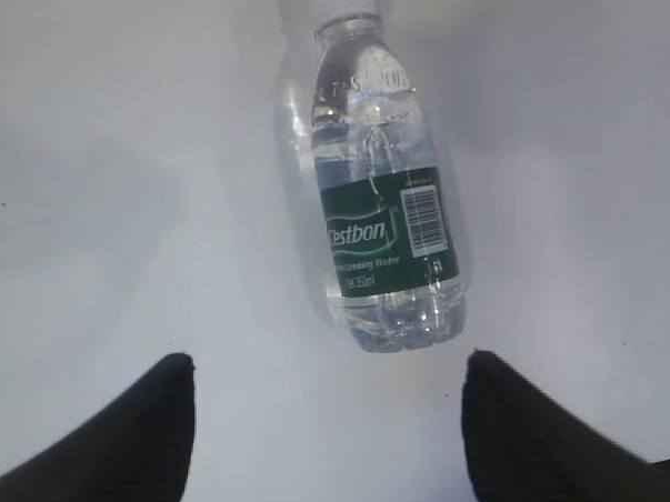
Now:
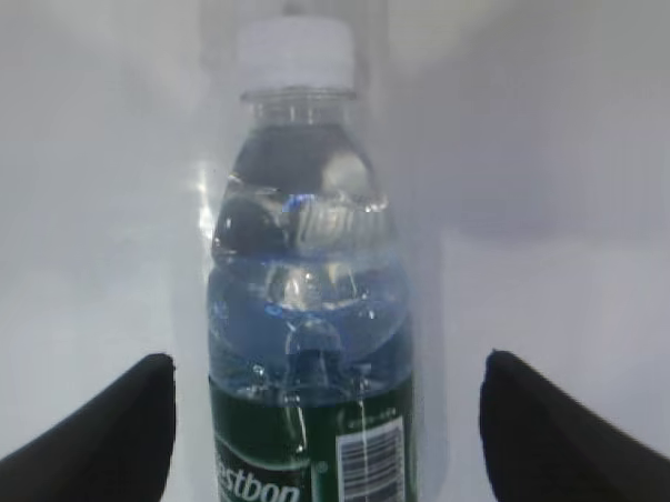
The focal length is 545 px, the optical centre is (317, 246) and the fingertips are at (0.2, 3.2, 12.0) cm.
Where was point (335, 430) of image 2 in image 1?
[398, 187]
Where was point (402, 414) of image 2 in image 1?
[435, 184]
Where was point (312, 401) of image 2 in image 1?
[383, 172]
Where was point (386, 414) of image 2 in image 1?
[425, 180]
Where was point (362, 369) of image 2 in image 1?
[407, 156]
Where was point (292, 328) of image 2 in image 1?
[365, 137]
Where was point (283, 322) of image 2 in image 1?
[359, 133]
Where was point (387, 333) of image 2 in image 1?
[417, 140]
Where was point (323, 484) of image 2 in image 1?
[397, 218]
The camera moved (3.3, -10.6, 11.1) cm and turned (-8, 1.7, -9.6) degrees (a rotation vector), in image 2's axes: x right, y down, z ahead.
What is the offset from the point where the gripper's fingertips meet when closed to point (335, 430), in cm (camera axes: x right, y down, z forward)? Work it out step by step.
Same point in image 1: (398, 187)
Lens distortion: small
Corrected for the turn = (398, 187) rotated by (8, -1.7, 9.6) degrees = (399, 123)
Disparity in y = 123 - 430 = -307 px
Pixels from centre = 123 - 246 = -123 px
Depth = (focal length * move down - pixels from centre * move ahead) / disparity = (545 * (-10.6) - (-123) * 11.1) / (-307) = (-5777 - (-1365.3)) / (-307) = -4411.7 / (-307) = 14.4 cm
Right of the camera = (x - centre x) * depth / focal length = (335 - 317) * 14.4 / 545 = 0.5 cm
Down from the camera = (y - centre y) * depth / focal length = (430 - 246) * 14.4 / 545 = 4.9 cm
Offset = (right, down, depth) - fingertips = (0.5, 4.9, 14.4) - (0.2, 3.2, 12.0) = (0.3, 1.7, 2.4) cm
Between the fingers? no
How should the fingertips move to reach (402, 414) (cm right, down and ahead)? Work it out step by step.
Same point in image 1: (435, 184)
Lens distortion: small
Corrected for the turn = (435, 184) rotated by (8, -1.7, 9.6) degrees = (436, 126)
Disparity in y = 126 - 414 = -288 px
Pixels from centre = 126 - 246 = -120 px
Depth = (focal length * move down - pixels from centre * move ahead) / disparity = (545 * (-10.6) - (-120) * 11.1) / (-288) = (-5777 - (-1332)) / (-288) = -4445 / (-288) = 15.4 cm
Right of the camera = (x - centre x) * depth / focal length = (402 - 317) * 15.4 / 545 = 2.4 cm
Down from the camera = (y - centre y) * depth / focal length = (414 - 246) * 15.4 / 545 = 4.7 cm
Offset = (right, down, depth) - fingertips = (2.4, 4.7, 15.4) - (0.2, 3.2, 12.0) = (2.2, 1.5, 3.4) cm
Between the fingers? no
